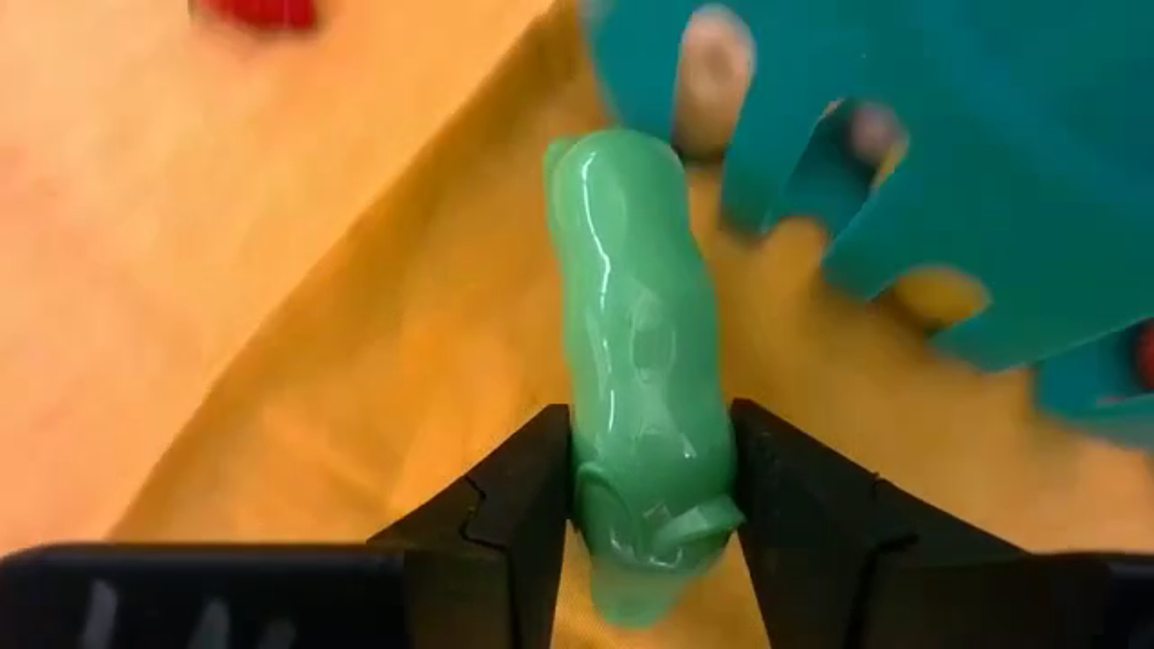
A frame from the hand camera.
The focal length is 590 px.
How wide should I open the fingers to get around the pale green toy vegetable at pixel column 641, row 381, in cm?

I'd estimate 2.4 centimeters.

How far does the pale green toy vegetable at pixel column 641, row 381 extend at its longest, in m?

close to 0.089 meters

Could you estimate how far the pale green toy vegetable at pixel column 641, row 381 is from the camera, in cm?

The camera is 9.2 centimeters from the pale green toy vegetable at pixel column 641, row 381.

